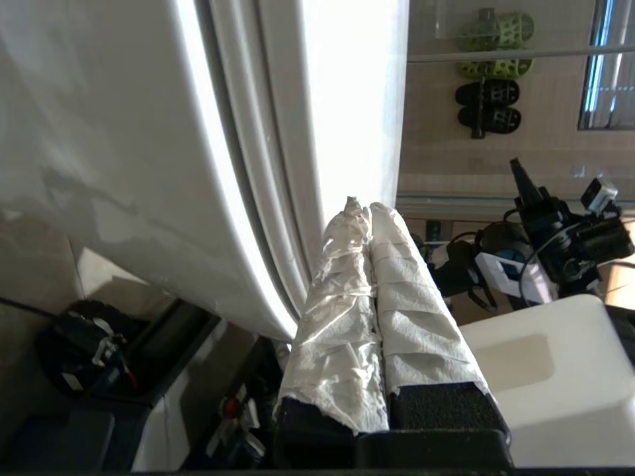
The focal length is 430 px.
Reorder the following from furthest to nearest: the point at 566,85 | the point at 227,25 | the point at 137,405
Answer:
the point at 566,85 → the point at 137,405 → the point at 227,25

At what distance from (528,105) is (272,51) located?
80.32 inches

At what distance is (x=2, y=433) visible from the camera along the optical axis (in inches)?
20.53

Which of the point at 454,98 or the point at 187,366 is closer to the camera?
the point at 187,366

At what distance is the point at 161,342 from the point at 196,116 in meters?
0.374

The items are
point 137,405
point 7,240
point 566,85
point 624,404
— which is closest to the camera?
point 624,404

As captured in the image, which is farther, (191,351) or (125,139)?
(191,351)

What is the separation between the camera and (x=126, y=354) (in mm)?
464

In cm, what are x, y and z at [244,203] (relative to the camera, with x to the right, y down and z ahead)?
(-3.2, -1.5, 19.0)

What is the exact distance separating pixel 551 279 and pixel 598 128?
153.3cm

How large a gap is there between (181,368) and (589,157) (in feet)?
6.615

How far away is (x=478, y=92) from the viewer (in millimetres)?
1926

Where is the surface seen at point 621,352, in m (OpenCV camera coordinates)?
(0.250, 0.094, 0.343)

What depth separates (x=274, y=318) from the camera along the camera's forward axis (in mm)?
248

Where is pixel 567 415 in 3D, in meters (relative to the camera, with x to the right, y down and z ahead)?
(0.192, 0.136, 0.321)

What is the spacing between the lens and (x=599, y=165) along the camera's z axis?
73.22 inches

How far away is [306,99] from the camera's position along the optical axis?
0.540 ft

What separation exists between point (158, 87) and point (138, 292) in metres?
0.667

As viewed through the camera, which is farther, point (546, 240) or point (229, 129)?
point (546, 240)

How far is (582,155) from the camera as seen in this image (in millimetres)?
1872

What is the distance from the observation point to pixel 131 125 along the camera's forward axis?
0.177m

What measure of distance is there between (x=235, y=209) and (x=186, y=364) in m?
0.314

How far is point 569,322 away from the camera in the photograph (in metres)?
0.386
